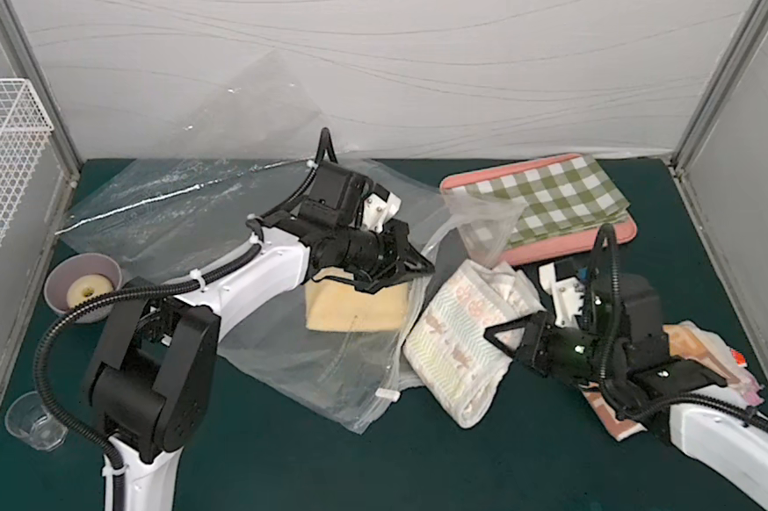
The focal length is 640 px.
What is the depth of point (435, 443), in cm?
90.1
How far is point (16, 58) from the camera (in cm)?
104.8
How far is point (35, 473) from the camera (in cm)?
86.3
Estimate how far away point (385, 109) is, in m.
1.187
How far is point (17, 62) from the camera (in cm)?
105.9
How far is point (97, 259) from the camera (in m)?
1.023
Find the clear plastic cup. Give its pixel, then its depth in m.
(26, 419), 0.881 m
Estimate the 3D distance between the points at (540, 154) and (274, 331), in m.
0.627
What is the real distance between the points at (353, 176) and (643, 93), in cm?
69.2
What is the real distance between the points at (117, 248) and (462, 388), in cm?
64.6
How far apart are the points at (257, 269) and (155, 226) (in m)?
0.582
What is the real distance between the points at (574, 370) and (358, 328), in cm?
29.9
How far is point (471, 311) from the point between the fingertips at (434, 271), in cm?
7.4
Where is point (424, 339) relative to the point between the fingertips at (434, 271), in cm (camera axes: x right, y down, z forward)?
-1.2, 9.8, 1.7
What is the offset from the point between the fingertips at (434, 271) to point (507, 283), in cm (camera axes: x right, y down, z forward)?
9.3, 1.2, -3.7
